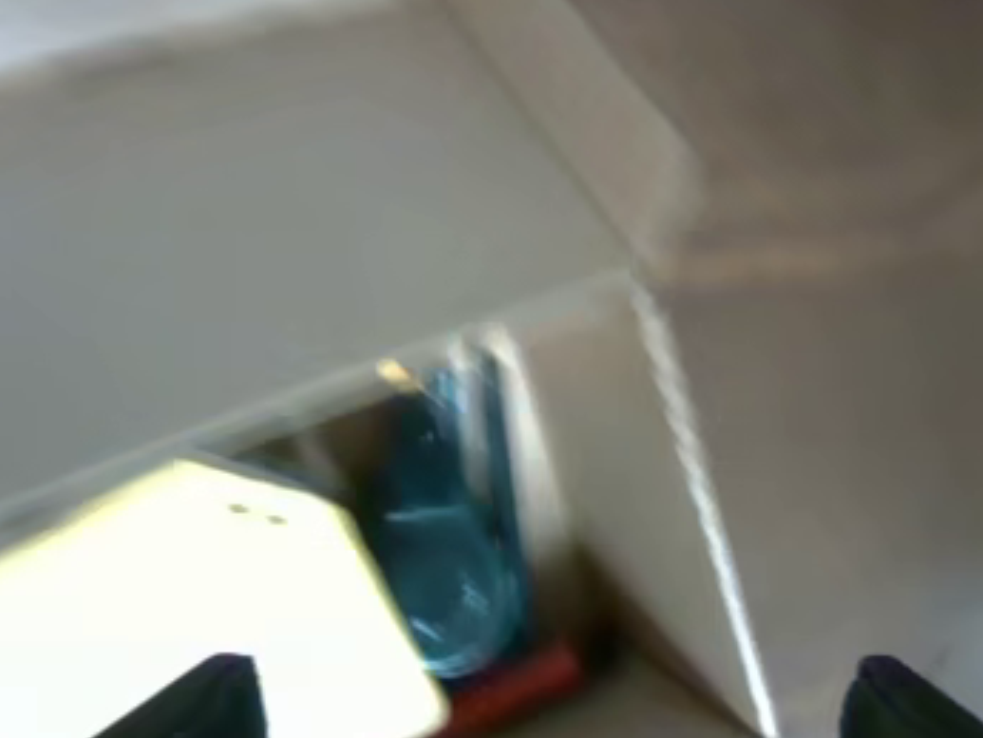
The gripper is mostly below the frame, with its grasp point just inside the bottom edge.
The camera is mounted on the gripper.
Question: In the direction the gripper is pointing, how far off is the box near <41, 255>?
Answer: 131 mm

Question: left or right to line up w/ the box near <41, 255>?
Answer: Left

